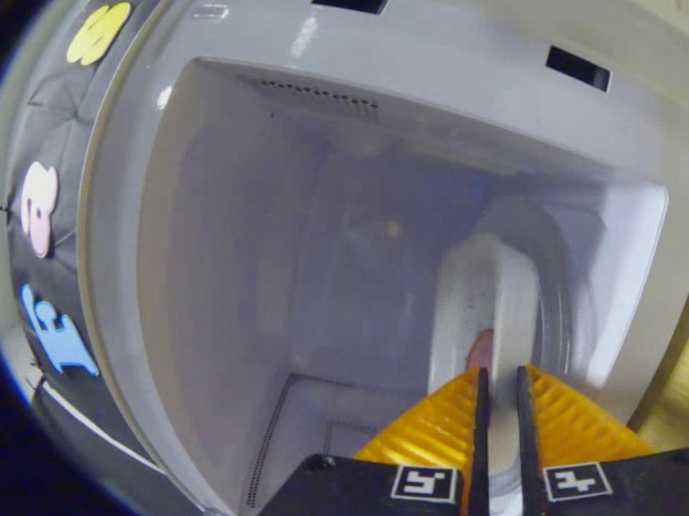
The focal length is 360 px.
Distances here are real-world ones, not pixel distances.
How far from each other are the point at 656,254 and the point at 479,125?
0.281 ft

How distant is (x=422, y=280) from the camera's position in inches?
14.79

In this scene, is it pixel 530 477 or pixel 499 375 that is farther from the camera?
pixel 499 375

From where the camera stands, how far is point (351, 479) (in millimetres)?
67

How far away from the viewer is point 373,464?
7.2cm

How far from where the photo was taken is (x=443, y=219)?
348 mm

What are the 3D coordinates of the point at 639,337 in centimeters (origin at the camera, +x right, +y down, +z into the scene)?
(11.2, 4.1, 10.1)

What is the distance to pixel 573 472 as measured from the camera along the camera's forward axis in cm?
5.3

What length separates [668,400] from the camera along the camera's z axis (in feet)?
0.326

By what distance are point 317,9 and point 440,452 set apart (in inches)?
5.70

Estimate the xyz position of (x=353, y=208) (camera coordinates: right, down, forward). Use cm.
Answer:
(0.9, -5.7, 36.7)

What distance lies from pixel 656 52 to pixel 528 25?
0.042 meters

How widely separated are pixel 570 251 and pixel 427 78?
4.57 inches

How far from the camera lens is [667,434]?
0.093 m

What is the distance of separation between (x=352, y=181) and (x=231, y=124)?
0.209m

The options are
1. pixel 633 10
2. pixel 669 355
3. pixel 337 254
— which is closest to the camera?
pixel 633 10

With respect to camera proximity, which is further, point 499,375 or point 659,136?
point 499,375

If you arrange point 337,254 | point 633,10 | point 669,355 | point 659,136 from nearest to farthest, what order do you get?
point 633,10, point 659,136, point 669,355, point 337,254

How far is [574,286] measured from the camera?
0.135 metres

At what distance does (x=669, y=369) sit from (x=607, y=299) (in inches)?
2.33

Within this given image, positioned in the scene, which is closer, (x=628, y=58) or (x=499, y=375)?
(x=628, y=58)

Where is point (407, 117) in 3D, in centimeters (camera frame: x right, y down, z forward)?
(2.0, -5.7, 11.7)

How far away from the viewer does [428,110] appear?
9.6cm
